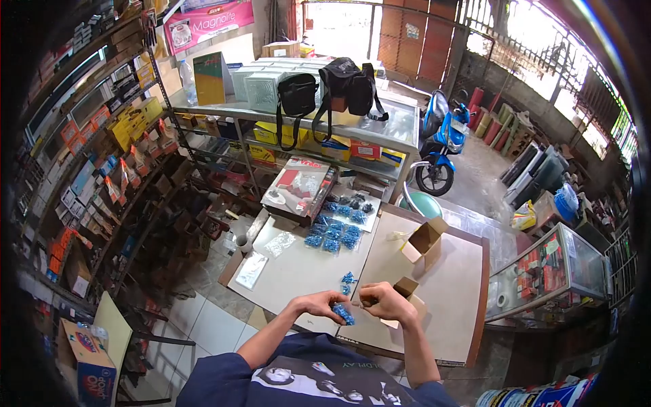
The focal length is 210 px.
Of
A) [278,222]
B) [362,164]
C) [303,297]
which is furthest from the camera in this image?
[362,164]

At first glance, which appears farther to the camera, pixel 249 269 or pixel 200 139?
pixel 200 139

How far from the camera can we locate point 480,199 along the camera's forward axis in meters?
2.33

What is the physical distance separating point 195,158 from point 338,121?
1.39m

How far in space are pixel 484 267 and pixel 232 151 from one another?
200.9cm

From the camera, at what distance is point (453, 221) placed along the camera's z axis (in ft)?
5.87

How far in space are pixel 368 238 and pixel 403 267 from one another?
20.6cm

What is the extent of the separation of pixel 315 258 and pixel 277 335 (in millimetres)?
449

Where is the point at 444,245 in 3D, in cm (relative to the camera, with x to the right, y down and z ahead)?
(56.5, 20.7, 88.2)

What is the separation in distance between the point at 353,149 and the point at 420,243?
549 millimetres

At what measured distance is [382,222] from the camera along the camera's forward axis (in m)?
0.95

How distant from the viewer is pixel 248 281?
0.76m

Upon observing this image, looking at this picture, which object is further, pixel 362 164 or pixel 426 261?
pixel 362 164

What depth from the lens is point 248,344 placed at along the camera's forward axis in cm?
35.7

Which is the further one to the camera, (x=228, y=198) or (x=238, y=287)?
(x=228, y=198)

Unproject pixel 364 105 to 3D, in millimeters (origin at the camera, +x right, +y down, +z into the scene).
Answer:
(161, -428, 837)

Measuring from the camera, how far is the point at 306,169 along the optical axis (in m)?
0.99

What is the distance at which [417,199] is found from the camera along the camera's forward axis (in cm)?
160.2

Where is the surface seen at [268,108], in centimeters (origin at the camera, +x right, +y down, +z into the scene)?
(-29.3, -46.6, 92.8)

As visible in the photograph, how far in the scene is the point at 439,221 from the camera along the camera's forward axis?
34.74 inches

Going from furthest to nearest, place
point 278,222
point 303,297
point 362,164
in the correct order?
point 362,164, point 278,222, point 303,297

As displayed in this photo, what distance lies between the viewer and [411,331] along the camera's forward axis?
33.8 centimetres

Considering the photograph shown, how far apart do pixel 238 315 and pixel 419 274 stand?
133.4 cm
